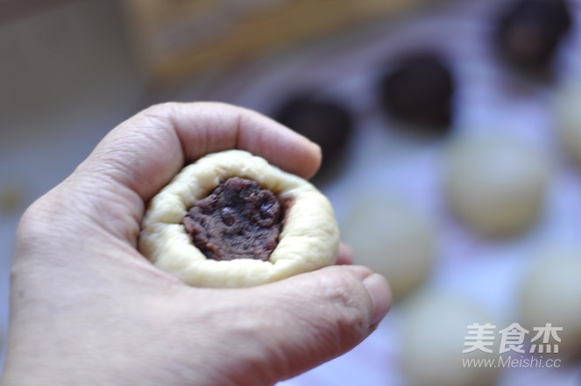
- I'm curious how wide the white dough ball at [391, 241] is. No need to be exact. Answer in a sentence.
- To fit around the white dough ball at [391, 241], the fingers should spread 5 cm.
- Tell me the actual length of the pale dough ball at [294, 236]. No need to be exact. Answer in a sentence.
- Along its longest axis, the pale dough ball at [294, 236] measures 5 cm.
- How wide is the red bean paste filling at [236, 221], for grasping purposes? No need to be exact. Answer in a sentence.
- To fit around the red bean paste filling at [236, 221], the fingers should spread 3 cm.
